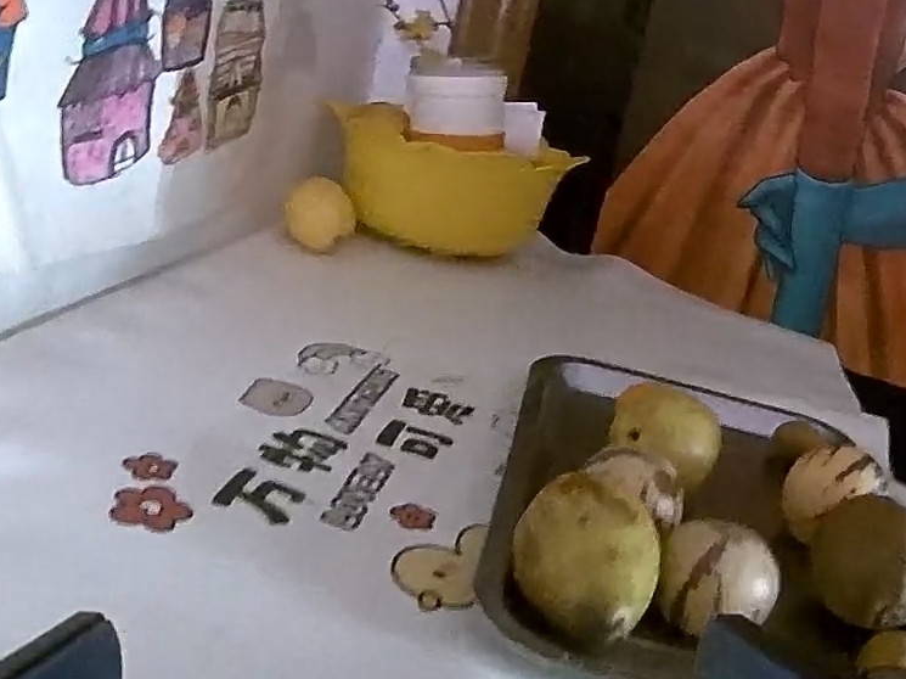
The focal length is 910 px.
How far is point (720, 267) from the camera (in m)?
1.029
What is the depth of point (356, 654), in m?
0.279
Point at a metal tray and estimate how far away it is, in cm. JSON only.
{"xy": [566, 402], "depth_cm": 51.2}
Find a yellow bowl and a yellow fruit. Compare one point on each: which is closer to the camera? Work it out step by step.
Yellow bowl: pixel (416, 194), depth ≈ 68.9 cm
Yellow fruit: pixel (674, 424), depth ≈ 39.6 cm
Compare the depths: 39.6 < 68.9
Closer: yellow fruit
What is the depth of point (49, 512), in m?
0.307
